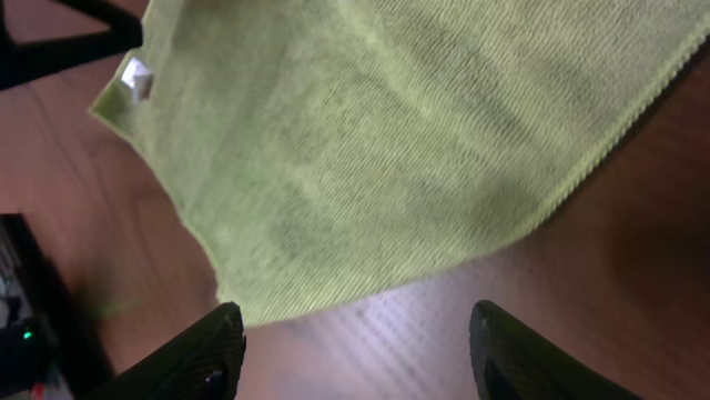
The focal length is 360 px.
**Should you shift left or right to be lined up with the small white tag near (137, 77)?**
left

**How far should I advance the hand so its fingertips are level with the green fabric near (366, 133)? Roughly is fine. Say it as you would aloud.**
ten centimetres

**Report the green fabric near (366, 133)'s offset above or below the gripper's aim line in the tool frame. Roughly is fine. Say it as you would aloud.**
up by three centimetres

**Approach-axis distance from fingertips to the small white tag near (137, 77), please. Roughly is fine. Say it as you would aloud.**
twenty-four centimetres

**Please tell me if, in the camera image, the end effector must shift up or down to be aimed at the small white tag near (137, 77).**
up

